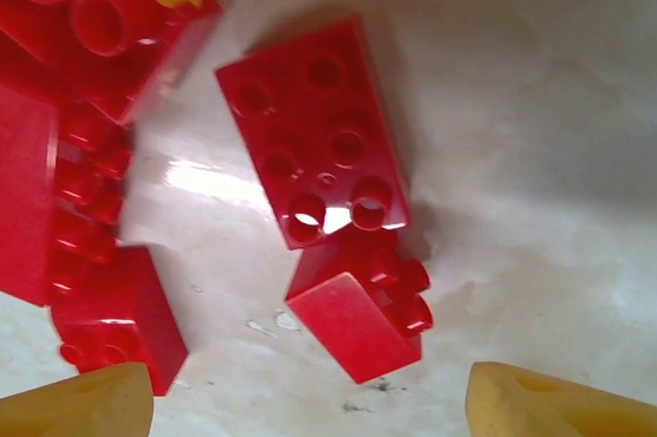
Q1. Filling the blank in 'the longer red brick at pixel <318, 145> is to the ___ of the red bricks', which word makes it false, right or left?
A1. left

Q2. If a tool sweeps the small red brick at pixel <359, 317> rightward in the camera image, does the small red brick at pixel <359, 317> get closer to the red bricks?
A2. no

